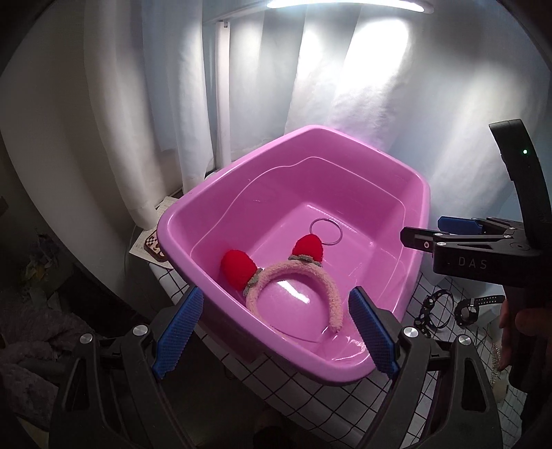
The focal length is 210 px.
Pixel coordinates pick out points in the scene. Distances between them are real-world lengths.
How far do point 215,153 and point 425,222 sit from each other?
46.7 centimetres

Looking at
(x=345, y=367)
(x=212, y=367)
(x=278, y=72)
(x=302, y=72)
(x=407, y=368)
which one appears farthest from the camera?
(x=212, y=367)

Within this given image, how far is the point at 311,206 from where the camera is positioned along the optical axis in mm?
486

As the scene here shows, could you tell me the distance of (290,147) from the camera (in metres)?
0.339

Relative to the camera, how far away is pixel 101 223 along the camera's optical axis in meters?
0.361

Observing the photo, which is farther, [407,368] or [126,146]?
[126,146]

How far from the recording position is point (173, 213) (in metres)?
0.203

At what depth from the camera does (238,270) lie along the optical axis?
319mm

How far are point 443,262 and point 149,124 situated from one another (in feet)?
1.626

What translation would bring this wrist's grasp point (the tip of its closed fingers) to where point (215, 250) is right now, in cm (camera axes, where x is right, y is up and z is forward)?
(-8.8, 0.6, 16.9)

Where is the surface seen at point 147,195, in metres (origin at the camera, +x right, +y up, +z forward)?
(-0.265, 0.073, 0.375)

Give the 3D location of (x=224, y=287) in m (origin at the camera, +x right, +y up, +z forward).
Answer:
(-0.087, -0.095, 0.342)

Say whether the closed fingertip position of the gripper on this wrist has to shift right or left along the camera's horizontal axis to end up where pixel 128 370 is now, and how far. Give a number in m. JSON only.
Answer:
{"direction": "left", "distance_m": 0.051}

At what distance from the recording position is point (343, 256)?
0.407 m

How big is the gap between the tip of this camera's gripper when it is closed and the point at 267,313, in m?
0.219

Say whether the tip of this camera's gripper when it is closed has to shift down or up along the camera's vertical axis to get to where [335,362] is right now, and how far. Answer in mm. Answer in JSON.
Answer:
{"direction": "down", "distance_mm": 62}

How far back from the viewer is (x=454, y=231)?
17.3cm

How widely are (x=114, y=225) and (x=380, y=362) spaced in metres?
0.541

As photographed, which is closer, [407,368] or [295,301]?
[407,368]

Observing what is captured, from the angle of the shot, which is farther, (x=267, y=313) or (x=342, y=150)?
(x=342, y=150)

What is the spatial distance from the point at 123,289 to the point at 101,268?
0.424ft

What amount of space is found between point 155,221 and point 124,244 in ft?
0.443

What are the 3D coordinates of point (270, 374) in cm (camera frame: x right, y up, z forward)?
(-0.9, -21.8, 26.8)

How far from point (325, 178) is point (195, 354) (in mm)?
984

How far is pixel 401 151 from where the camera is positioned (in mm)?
355

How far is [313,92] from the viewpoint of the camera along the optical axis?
390mm

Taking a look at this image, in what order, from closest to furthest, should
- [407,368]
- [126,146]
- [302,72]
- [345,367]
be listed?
1. [407,368]
2. [345,367]
3. [126,146]
4. [302,72]
